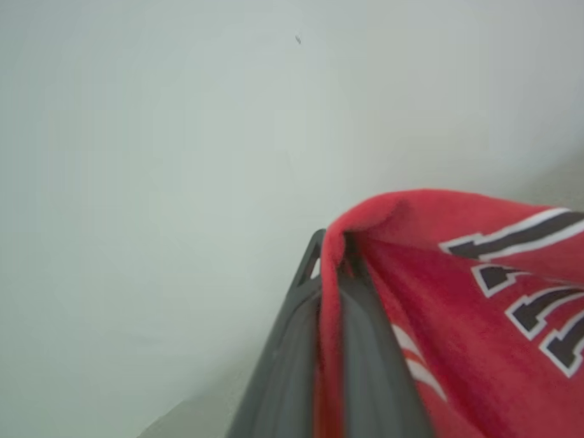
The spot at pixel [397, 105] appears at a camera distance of 13.5 inches.
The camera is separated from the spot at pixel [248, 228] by 15.1 inches.
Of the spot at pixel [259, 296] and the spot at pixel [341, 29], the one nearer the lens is the spot at pixel [341, 29].
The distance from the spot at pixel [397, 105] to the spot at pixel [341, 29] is 4.1 inches.
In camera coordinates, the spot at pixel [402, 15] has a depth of 12.9 inches.
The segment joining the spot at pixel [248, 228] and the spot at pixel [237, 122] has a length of 4.8 inches.
